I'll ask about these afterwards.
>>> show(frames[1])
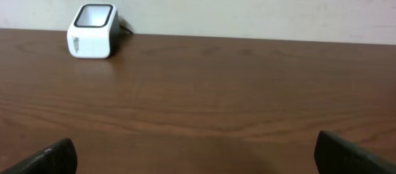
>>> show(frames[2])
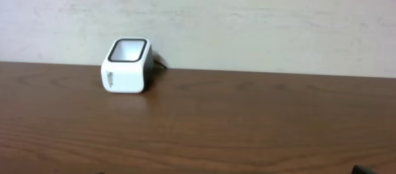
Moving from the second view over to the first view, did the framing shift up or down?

down

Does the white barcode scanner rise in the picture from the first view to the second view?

no

